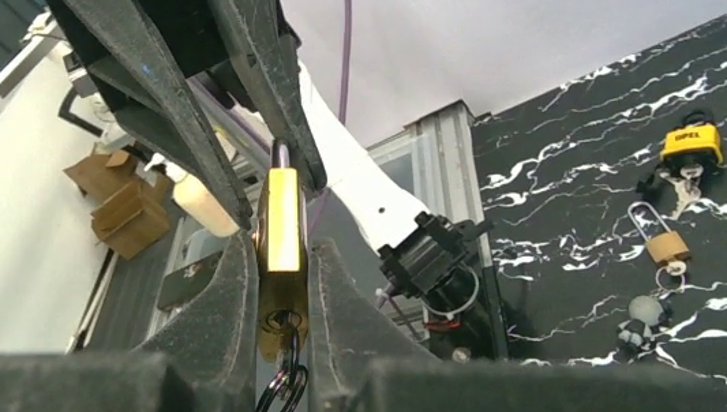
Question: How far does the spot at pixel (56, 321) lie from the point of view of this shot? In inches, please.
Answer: around 93.8 in

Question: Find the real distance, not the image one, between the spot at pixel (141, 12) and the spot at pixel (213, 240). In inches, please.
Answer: around 35.3 in

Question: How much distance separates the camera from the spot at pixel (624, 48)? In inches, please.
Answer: around 30.6 in

